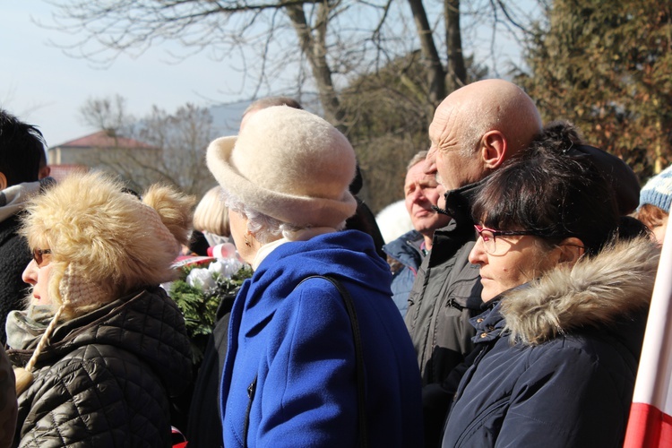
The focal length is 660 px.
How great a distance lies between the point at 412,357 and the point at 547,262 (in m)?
0.49

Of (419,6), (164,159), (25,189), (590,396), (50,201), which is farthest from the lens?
(164,159)

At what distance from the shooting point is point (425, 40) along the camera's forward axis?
9570 mm

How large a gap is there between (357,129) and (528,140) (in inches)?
551

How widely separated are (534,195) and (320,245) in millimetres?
601

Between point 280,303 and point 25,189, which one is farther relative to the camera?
point 25,189

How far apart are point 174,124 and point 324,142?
26382 millimetres

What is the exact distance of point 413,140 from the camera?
12.4 m

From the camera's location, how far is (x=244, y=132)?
80.7 inches

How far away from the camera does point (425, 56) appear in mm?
9656

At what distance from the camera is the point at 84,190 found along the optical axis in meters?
2.23

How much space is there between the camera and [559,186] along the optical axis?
5.71 feet

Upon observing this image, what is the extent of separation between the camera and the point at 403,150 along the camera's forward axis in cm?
1396

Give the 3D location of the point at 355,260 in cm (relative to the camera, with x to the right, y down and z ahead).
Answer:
(5, 10, 187)

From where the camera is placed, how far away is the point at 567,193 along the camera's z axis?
5.71 feet

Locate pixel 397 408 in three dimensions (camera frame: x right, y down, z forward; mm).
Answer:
(166, 497, 1772)

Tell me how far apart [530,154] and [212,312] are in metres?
1.52

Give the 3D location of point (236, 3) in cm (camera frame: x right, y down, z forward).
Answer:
(-149, -333, 991)

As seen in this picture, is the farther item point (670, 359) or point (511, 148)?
point (511, 148)

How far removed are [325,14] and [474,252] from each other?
8.42 metres

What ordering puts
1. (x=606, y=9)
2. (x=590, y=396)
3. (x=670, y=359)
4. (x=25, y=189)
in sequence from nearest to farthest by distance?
(x=670, y=359)
(x=590, y=396)
(x=25, y=189)
(x=606, y=9)

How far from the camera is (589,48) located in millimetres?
7934
